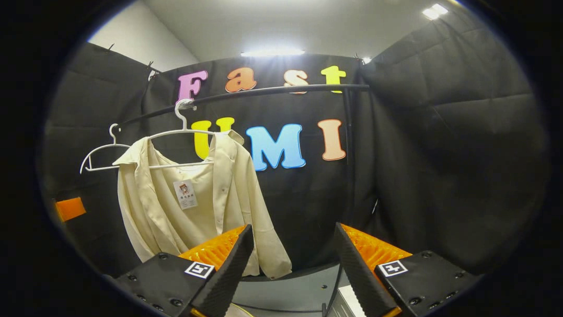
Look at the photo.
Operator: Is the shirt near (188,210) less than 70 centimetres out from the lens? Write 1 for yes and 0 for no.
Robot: 1
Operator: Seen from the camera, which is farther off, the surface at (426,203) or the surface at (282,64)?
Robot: The surface at (282,64)
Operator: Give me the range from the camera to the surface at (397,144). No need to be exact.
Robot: Around 73 centimetres
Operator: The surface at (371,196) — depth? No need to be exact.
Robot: Around 100 centimetres
